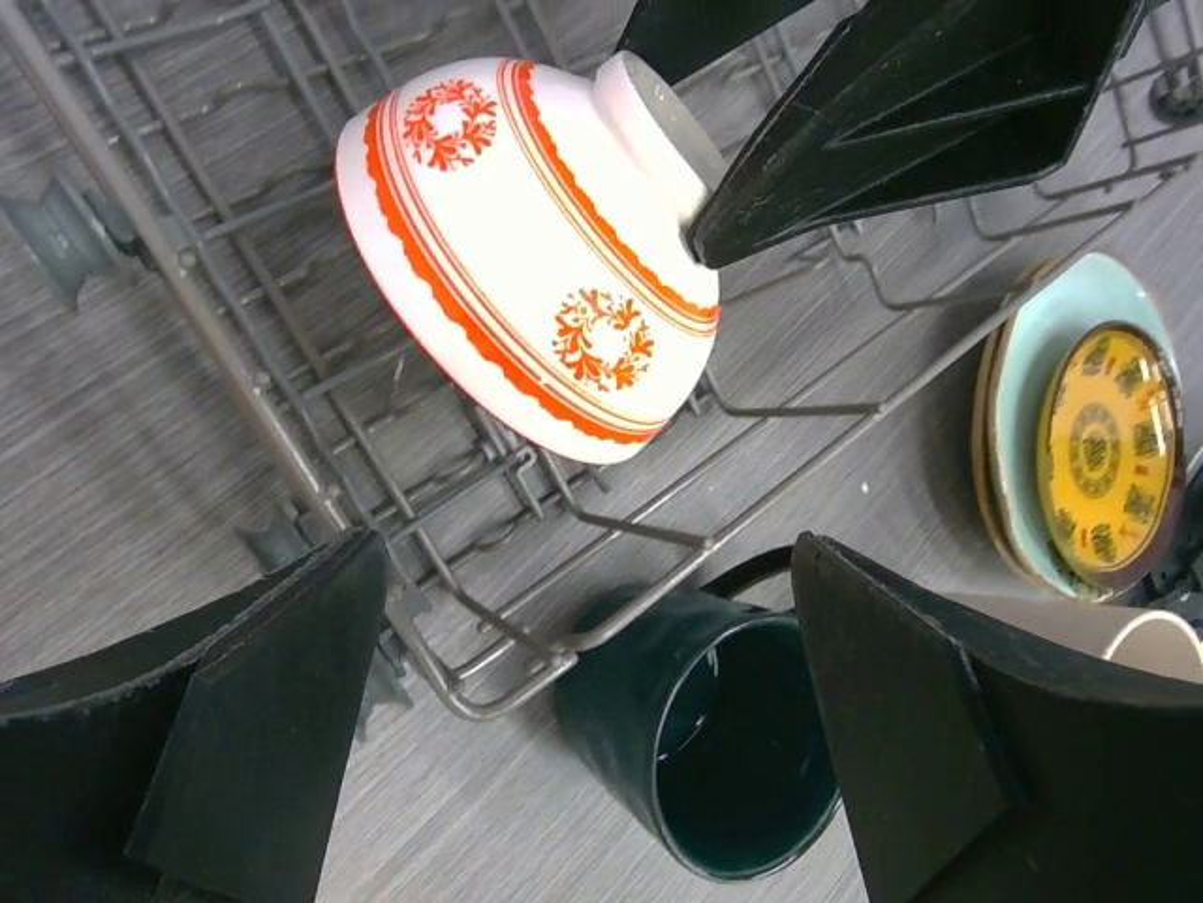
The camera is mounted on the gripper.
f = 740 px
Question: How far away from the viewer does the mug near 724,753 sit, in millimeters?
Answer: Approximately 305 millimeters.

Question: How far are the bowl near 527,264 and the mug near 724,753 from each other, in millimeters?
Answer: It's about 234 millimeters.

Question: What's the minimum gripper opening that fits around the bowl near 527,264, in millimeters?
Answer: Looks like 68 millimeters.

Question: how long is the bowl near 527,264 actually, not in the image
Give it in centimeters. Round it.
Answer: 10 centimeters, roughly.

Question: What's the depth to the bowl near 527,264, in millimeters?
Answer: Depth: 150 millimeters.

